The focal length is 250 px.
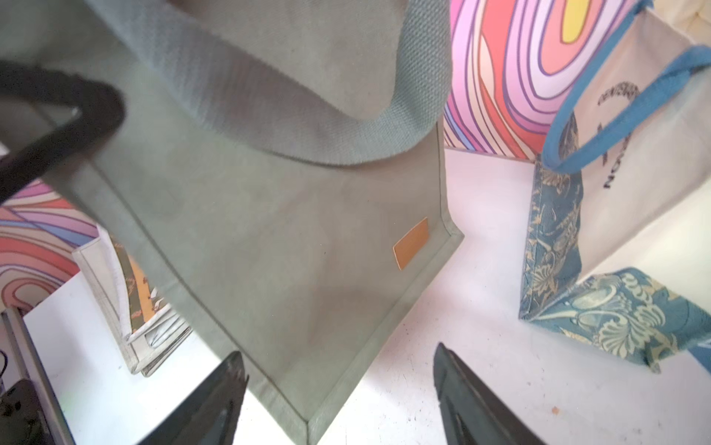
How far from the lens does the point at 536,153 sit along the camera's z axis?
0.499 m

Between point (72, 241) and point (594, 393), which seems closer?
point (594, 393)

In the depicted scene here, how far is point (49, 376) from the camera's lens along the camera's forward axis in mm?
380

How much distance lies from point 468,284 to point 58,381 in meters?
0.620

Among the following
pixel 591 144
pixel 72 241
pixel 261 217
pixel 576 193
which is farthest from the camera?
pixel 72 241

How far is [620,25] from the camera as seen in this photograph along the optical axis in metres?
0.292

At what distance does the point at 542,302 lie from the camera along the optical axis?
28.8 cm

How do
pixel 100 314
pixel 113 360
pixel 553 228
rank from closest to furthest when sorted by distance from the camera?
pixel 553 228 < pixel 113 360 < pixel 100 314

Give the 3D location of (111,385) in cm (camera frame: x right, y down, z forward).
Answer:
(-33.0, 21.6, 35.4)

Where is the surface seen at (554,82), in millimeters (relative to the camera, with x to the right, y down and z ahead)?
(360, -222, 423)

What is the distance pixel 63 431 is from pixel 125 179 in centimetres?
43.8

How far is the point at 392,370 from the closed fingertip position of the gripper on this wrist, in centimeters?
24.5

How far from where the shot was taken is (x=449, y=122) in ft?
1.802

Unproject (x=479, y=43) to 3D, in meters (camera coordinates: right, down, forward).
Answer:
(0.243, -0.298, 0.444)

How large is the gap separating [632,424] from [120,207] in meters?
0.442

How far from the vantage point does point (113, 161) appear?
0.364 feet

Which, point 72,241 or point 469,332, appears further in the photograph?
point 72,241

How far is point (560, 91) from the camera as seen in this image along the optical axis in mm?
426

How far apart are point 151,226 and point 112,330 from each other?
402 millimetres

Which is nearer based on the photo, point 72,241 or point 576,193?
point 576,193

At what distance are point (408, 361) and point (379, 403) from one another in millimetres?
55

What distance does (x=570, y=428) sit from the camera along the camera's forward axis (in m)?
0.244

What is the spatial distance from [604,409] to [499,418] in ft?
1.037

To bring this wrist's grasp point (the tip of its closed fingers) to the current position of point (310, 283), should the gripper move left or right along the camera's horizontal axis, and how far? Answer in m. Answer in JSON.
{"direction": "left", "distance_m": 0.024}

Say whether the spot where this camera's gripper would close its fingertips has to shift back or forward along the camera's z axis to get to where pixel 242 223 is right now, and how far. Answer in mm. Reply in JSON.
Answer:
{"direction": "forward", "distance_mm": 47}

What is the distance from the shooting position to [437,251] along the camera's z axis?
30.4 centimetres

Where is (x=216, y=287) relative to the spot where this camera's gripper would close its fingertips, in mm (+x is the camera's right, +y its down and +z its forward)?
(-72, -17, 45)
